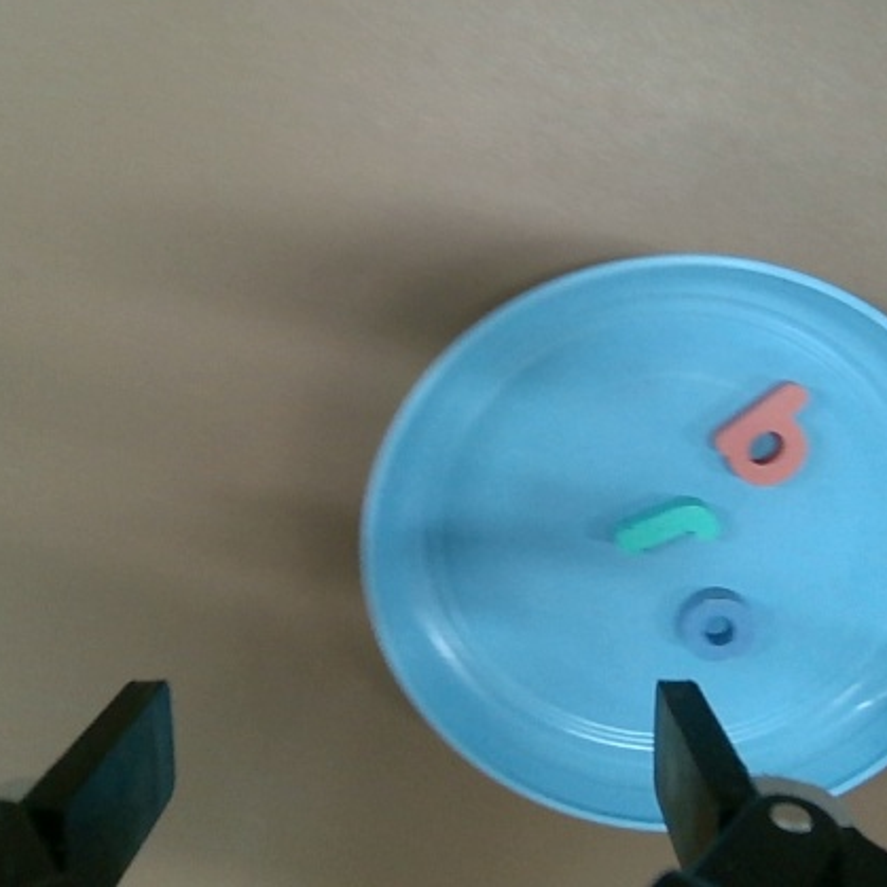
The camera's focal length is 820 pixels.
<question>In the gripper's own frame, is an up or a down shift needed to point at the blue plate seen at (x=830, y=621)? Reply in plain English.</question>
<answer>For pointing at the blue plate seen at (x=830, y=621), the required vertical shift in the tool frame is down.</answer>
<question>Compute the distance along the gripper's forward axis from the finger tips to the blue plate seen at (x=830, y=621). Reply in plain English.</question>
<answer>Projected onto the approach axis, the distance from the fingertips to the blue plate seen at (x=830, y=621) comes to 11.1 cm.</answer>
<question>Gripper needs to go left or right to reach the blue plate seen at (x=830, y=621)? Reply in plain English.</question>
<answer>Compared with the jaws, the blue plate seen at (x=830, y=621) is off to the right.</answer>
